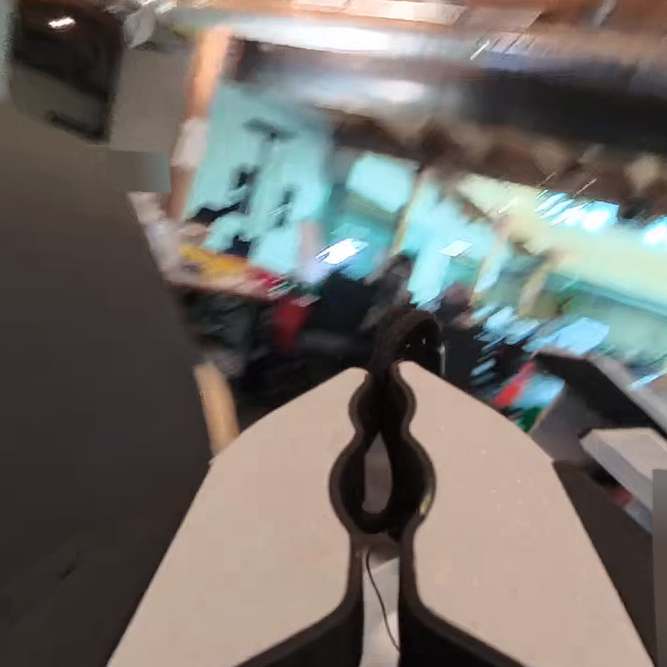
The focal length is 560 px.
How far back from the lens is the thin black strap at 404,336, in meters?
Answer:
Roughly 0.147 meters
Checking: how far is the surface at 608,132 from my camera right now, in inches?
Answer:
Roughly 161.4 inches
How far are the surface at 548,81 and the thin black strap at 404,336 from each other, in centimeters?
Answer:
Roughly 486.5 centimeters
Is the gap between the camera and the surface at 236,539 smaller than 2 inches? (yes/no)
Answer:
No
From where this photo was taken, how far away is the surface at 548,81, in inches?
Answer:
Roughly 171.7 inches
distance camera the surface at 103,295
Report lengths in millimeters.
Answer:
Roughly 472 millimeters
